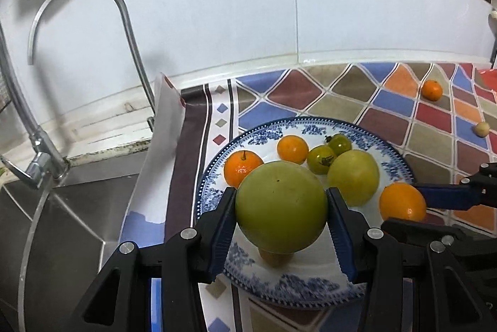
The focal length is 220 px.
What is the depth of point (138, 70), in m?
0.211
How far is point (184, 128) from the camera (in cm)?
29.8
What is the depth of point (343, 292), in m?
0.123
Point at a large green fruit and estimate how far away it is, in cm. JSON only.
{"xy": [281, 207], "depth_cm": 8.8}
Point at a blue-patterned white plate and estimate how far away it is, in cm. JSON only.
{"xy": [312, 291], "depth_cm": 12.7}
